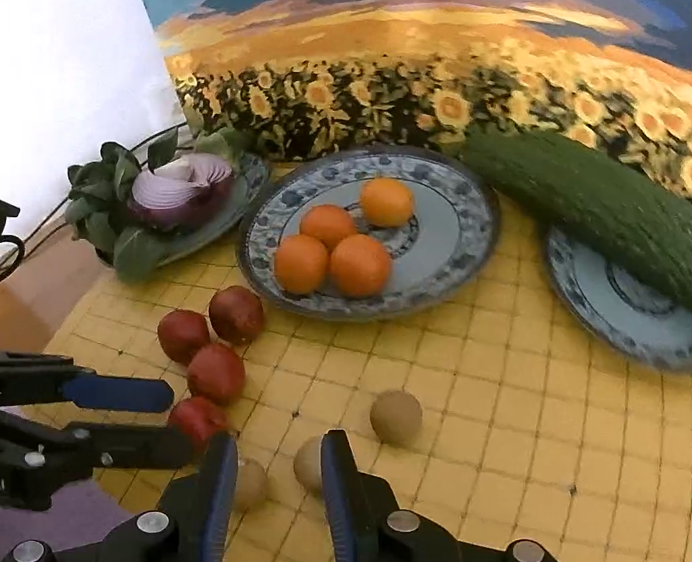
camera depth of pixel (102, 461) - 5 inches.
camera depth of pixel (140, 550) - 2 inches.
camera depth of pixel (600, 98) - 9 inches.
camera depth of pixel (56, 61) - 14 inches.
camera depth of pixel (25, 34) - 12 inches.
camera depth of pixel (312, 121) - 14 inches.
